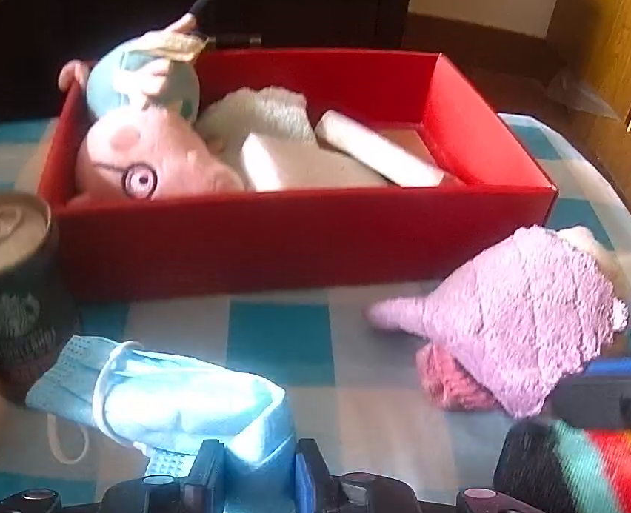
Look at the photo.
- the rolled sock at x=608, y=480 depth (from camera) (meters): 0.139
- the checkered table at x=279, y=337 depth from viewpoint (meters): 0.290
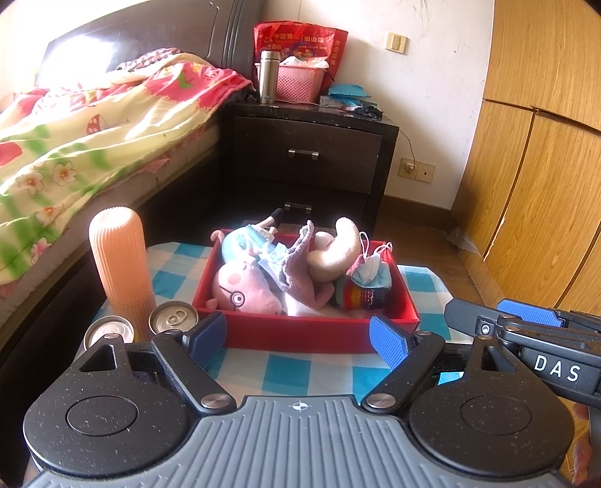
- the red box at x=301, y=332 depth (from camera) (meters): 0.330
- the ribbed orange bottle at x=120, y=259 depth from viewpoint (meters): 0.228
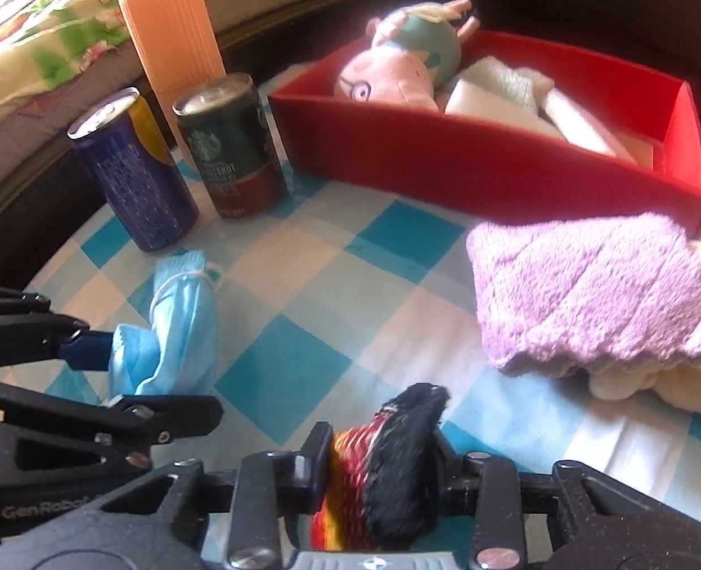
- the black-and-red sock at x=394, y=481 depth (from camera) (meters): 0.094
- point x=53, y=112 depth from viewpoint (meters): 0.324
